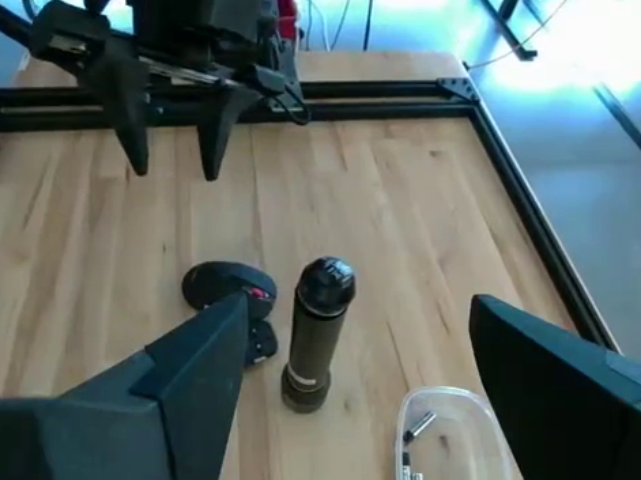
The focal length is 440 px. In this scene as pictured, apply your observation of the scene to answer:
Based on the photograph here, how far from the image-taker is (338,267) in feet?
0.882

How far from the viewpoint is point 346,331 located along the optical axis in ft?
1.608

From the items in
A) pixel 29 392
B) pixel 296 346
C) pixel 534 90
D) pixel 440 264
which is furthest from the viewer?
pixel 534 90

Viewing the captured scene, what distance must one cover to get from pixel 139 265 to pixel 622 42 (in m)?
3.008

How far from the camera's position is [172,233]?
1.785 ft

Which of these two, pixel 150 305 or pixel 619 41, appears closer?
pixel 150 305

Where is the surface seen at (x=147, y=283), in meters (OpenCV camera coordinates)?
(-0.197, 0.050, 0.502)

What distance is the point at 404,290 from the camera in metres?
0.528

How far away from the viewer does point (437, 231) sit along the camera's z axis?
1.915 feet

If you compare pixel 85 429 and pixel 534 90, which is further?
pixel 534 90

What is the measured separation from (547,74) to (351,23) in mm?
1042

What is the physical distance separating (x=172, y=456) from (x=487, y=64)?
252.2 cm

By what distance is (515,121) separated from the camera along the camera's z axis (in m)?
1.982

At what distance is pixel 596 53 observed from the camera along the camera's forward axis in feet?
7.831

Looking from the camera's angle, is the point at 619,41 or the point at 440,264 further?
the point at 619,41

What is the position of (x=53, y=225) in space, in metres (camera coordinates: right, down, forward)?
(-0.325, -0.018, 0.536)

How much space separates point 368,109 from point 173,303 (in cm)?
42.3

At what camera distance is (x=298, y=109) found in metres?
0.675

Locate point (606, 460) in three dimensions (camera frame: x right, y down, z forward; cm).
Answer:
(4.1, 3.2, 6.2)

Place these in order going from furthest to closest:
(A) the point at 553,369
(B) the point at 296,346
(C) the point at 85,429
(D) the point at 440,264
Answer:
(D) the point at 440,264
(B) the point at 296,346
(A) the point at 553,369
(C) the point at 85,429

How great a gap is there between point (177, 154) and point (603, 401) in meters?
0.627

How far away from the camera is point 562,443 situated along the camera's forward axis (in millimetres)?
71

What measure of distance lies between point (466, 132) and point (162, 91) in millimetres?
480
